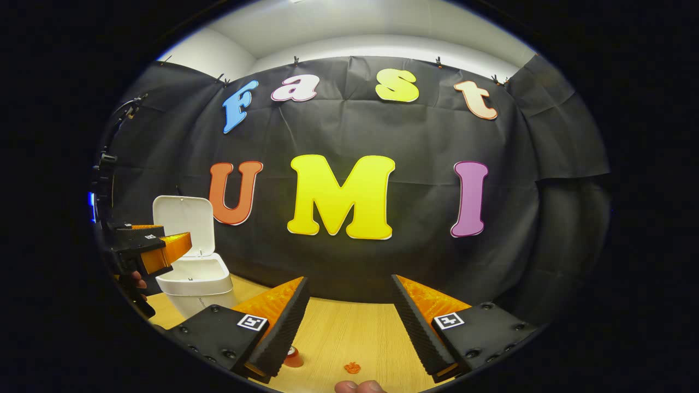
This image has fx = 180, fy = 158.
Answer this for the image: pixel <458, 245> closer to the camera than the wooden table @ <349, 333>? Format: JSON -> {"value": false}
i need the depth for pixel <330, 289>
Measure in inches. No need to be exact. Format: JSON -> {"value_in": 23}
I'm wondering how far the wooden table @ <349, 333> is from pixel <271, 146>. Measure in inches. No need to be exact. Format: JSON -> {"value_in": 32}
depth of pixel <356, 288>
Measure in inches. No need to be exact. Format: JSON -> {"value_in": 22}
camera to pixel <253, 150> distance pls
Measure in inches. No need to be exact. Format: JSON -> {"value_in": 23}
Is pixel <410, 147> more distant from the camera than 50in? Format: JSON -> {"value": false}
I'd like the distance from the camera to pixel <271, 146>. Measure in inches. No need to be exact. Format: JSON -> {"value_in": 23}
